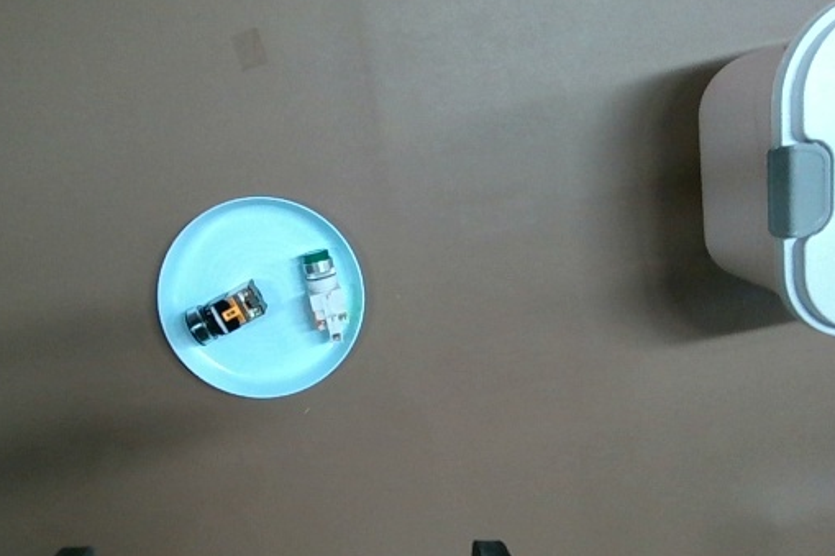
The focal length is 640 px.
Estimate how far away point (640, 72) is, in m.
0.558
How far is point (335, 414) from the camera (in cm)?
61.8
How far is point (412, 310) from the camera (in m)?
0.598
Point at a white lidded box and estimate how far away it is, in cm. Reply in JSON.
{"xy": [817, 113], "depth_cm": 42.3}
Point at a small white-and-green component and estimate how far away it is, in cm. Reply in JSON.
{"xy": [323, 294], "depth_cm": 55.5}
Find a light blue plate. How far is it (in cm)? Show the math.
Location: (274, 374)
Opposite edges: (156, 298), (365, 298)
Apparent span = 365 − 156 = 209 px
Real span ≈ 18.8 cm
Distance from the camera = focal length × real span / apparent span = 640 × 18.8 / 209 = 57.6 cm
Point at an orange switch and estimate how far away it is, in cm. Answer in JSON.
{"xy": [225, 315], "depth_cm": 55.4}
